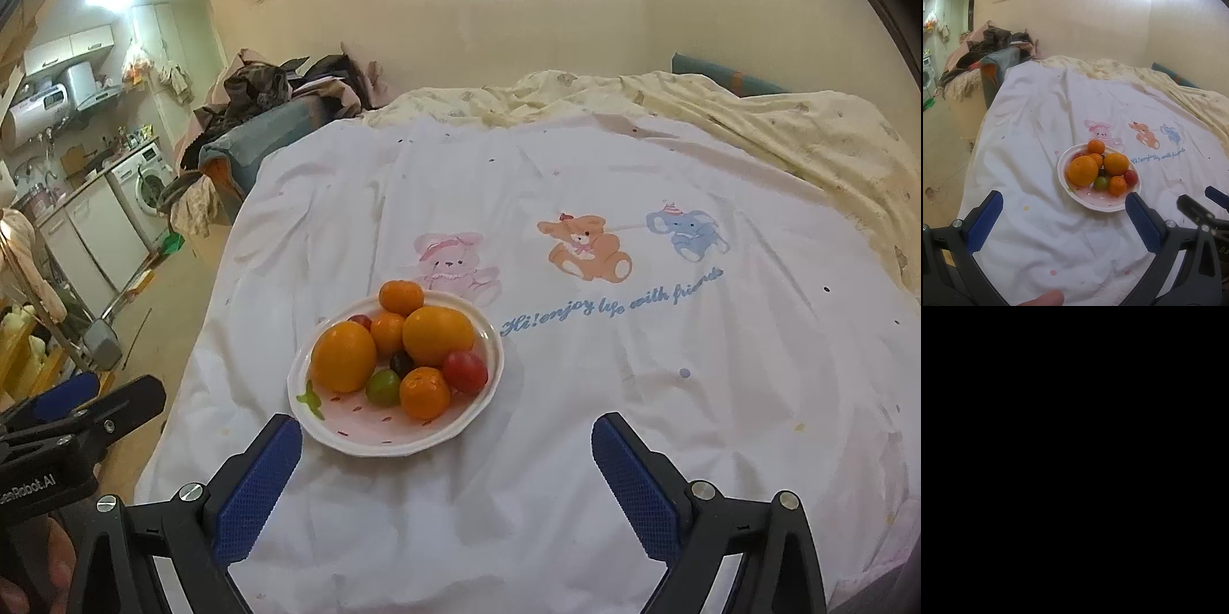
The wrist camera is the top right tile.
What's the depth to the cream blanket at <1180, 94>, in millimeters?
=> 774 millimeters
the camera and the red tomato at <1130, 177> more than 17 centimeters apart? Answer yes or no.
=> yes
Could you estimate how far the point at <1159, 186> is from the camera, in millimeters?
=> 332 millimeters
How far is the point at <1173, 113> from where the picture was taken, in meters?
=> 0.672 meters
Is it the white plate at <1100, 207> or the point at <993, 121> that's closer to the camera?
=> the white plate at <1100, 207>
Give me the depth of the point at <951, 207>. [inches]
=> 22.9 inches
